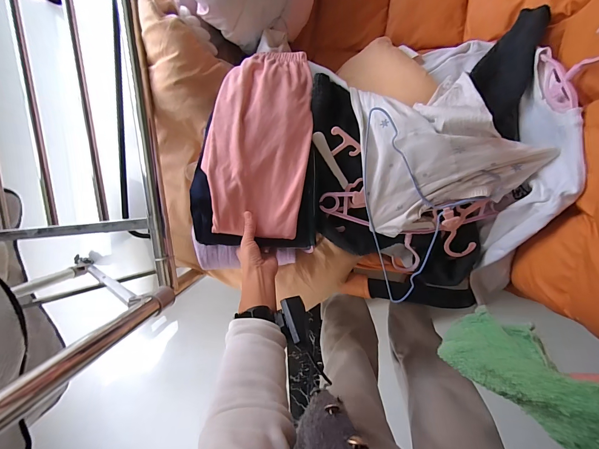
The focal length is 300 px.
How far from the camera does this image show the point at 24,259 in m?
0.998

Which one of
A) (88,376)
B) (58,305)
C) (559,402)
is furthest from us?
(88,376)

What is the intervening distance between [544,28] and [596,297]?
18.40 inches

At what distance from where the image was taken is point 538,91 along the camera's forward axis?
0.525 m

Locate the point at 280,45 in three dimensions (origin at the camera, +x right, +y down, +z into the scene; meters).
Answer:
(-0.039, -0.367, 0.623)

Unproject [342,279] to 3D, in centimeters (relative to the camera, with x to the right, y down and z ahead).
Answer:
(9.1, 11.7, 64.0)

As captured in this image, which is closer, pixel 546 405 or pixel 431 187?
pixel 546 405

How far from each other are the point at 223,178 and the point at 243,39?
303mm

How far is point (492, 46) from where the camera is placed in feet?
1.972

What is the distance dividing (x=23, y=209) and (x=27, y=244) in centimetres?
12.1

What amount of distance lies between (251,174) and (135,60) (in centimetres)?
33.7

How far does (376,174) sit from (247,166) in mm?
229

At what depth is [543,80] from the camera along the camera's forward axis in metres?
0.516

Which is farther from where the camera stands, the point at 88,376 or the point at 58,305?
the point at 88,376

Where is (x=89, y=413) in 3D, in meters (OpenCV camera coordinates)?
(-0.886, 0.796, 1.280)

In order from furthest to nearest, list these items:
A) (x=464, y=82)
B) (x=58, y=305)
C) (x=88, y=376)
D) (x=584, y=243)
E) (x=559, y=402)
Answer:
(x=88, y=376), (x=58, y=305), (x=464, y=82), (x=584, y=243), (x=559, y=402)

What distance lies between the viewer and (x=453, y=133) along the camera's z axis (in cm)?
48.6

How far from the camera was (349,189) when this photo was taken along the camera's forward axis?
578 mm

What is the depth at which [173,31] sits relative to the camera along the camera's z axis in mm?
542

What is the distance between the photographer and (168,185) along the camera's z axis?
0.684 m

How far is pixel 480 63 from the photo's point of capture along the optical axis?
1.931 feet

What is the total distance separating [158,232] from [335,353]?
46.3 cm

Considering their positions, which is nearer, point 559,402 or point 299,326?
point 559,402
